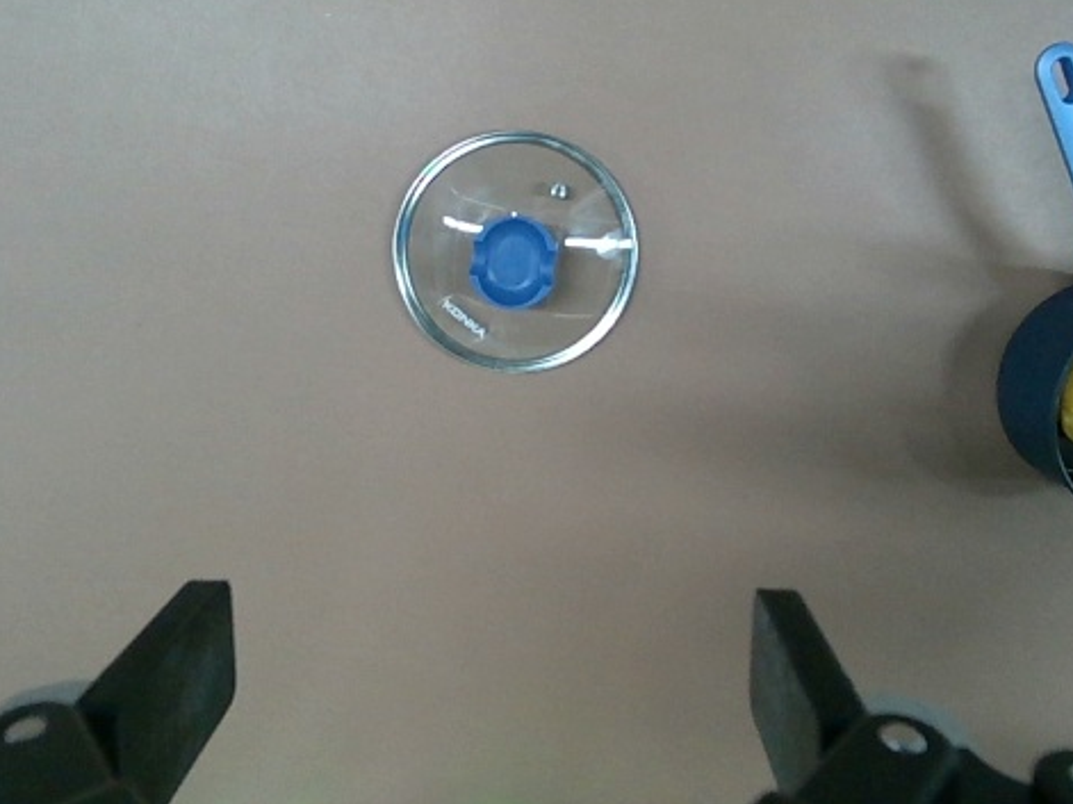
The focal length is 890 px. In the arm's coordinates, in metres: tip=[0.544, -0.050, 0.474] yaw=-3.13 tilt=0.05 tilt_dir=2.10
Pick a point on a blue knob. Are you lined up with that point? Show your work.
Blue knob: at (513, 251)
Where the gripper would land: (520, 306)
Offset right in the picture: about -0.003 m
Offset up in the picture: about 0.044 m
Picture right, in the arm's axes = (cos(yaw), sin(yaw)) = (cos(-3.13), sin(-3.13)) = (-1.000, -0.012)
Picture up, in the arm's axes = (-sin(yaw), cos(yaw)) = (0.012, -1.000)
Move = offset right * picture right + offset up * picture up = -0.003 * (-1.000, -0.012) + 0.044 * (0.012, -1.000) = (0.004, -0.044) m
Target = tip + move = (0.544, -0.050) + (0.004, -0.044) = (0.548, -0.094) m
Distance to move = sqrt(0.004^2 + (-0.044)^2) = 0.044 m
Lined up (within 0.02 m)? 0.044 >= 0.02, so no
